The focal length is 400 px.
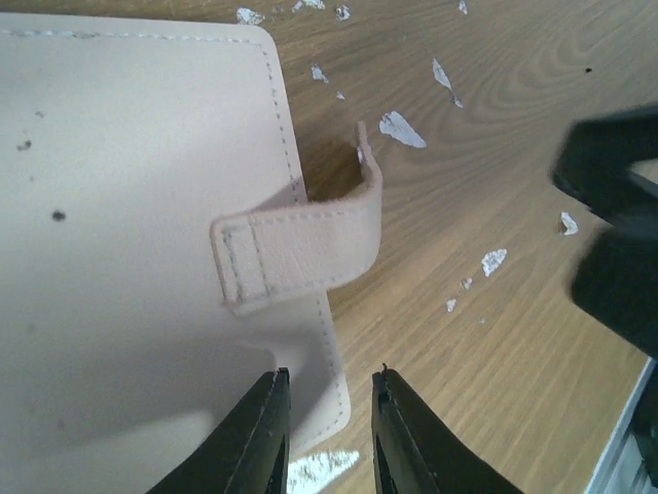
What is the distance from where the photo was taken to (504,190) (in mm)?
179

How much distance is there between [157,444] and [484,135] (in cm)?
16.4

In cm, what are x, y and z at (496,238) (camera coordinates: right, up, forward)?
(7.3, 0.6, 17.5)

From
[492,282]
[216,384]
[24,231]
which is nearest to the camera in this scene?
[24,231]

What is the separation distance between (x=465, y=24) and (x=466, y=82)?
2.5 centimetres

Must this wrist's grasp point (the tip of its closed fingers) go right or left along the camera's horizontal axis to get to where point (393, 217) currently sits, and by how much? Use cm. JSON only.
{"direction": "right", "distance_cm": 2.2}

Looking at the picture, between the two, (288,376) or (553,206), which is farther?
(553,206)

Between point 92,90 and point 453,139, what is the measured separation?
130 millimetres

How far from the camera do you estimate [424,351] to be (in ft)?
0.488

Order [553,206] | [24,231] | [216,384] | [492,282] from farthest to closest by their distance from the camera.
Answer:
1. [553,206]
2. [492,282]
3. [216,384]
4. [24,231]

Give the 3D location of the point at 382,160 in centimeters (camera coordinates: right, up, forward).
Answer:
(1.9, 3.2, 14.1)

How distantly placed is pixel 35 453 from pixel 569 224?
9.12 inches

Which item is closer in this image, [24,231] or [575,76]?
[24,231]

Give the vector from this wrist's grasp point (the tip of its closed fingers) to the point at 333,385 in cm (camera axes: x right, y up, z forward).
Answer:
(0.1, -0.3, 1.7)

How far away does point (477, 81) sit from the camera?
0.172 m

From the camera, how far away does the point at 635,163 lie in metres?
0.083

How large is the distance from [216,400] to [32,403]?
35 millimetres

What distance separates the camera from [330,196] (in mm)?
128

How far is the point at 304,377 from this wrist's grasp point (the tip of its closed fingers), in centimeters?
1.5

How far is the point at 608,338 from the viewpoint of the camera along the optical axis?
229mm

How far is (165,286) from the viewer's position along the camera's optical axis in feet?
0.268

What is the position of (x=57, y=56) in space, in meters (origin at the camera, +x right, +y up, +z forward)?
(-0.049, 0.036, 0.073)

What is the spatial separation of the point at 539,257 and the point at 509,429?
80 millimetres

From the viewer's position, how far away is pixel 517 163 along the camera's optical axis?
0.186 m

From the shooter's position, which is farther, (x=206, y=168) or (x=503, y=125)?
(x=503, y=125)

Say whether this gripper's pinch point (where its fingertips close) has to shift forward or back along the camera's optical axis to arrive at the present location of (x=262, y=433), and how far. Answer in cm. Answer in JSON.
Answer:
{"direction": "back", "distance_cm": 2.3}

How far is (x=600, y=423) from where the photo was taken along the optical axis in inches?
8.70
